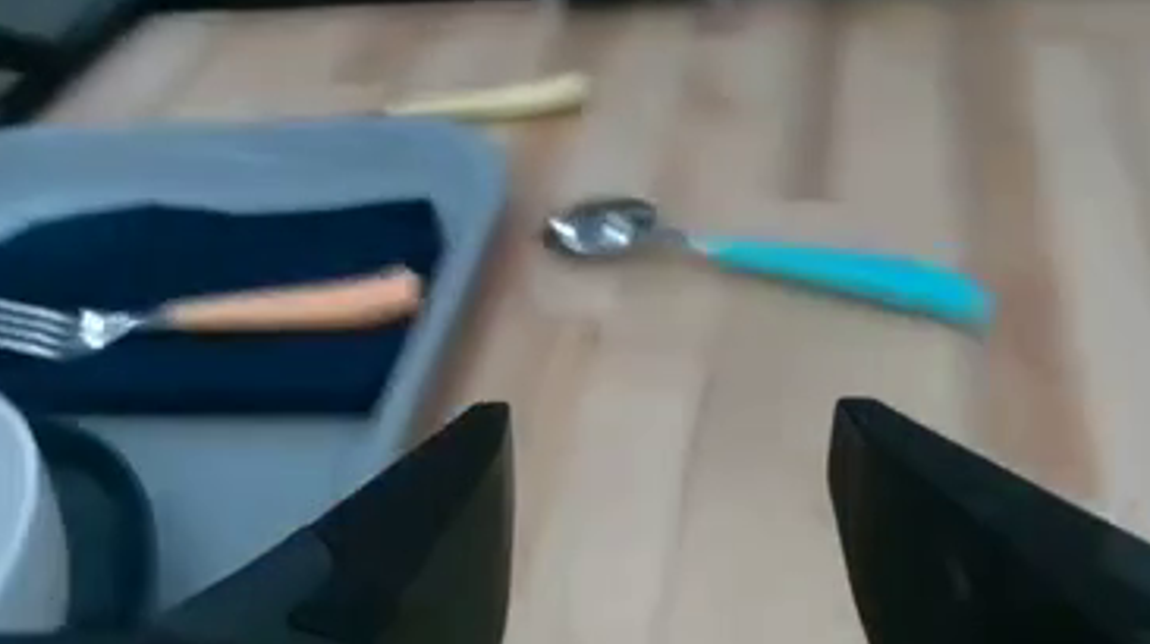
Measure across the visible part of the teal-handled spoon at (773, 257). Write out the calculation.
Real span ≈ 19.2 cm
Endpoints: (550, 217), (989, 297)
Span in pixels = √((989 - 550)² + (297 - 217)²) = 446 px
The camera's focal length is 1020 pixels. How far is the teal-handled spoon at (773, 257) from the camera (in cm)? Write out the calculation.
Distance = focal length × real span / span in pixels = 1020 × 19.2 / 446 = 43.9 cm
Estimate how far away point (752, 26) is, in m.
0.595
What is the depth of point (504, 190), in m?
0.500
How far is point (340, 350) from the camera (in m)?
0.410
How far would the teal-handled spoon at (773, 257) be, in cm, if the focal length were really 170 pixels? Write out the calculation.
Distance = focal length × real span / span in pixels = 170 × 19.2 / 446 = 7.3 cm
